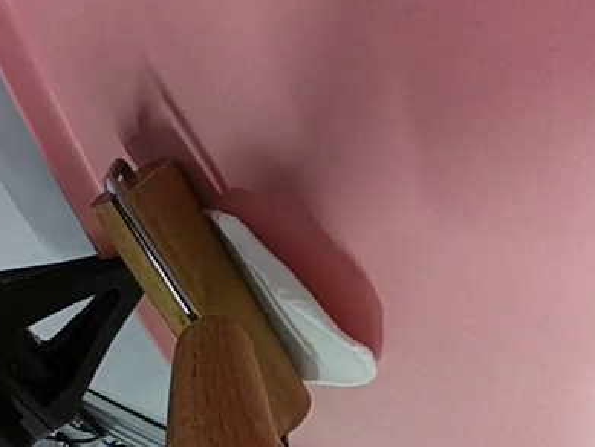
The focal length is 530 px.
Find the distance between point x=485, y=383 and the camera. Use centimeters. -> 15.2
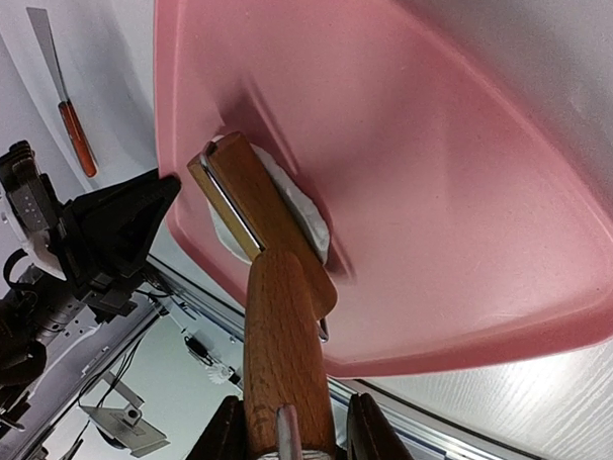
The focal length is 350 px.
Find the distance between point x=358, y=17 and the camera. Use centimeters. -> 9.1
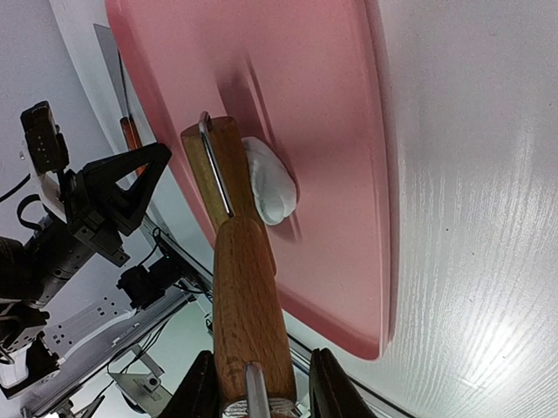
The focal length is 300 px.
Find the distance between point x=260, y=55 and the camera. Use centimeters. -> 11.3
